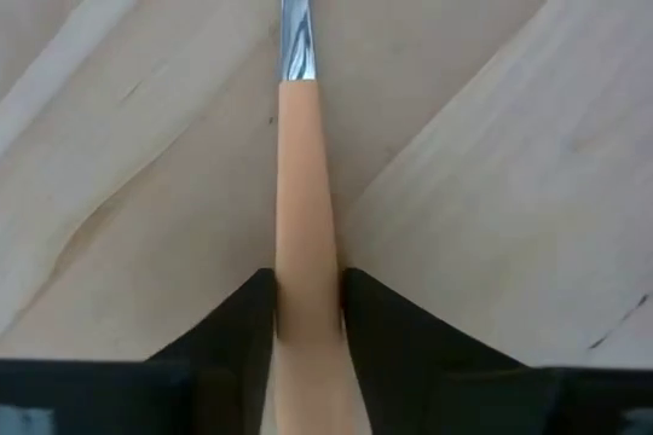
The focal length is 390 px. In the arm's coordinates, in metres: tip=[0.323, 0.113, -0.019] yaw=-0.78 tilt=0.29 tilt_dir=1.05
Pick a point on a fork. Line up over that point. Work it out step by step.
Fork: pixel (301, 218)
Where the gripper would land: (306, 290)
Gap right in the picture ≈ -0.002 m
Gap up in the picture ≈ 0.021 m
Picture right, in the arm's axes = (cos(yaw), sin(yaw)) = (cos(-0.78), sin(-0.78)) = (0.711, -0.703)
Picture up, in the arm's axes = (-sin(yaw), cos(yaw)) = (0.703, 0.711)
Move = gap right × picture right + gap up × picture up = -0.002 × (0.711, -0.703) + 0.021 × (0.703, 0.711) = (0.013, 0.016) m
New position = tip + move = (0.323, 0.113) + (0.013, 0.016) = (0.336, 0.129) m
Distance to move = √(0.013² + 0.016²) = 0.021 m
Lined up before the move (within 0.02 m)? 0.021 ≥ 0.02, so no
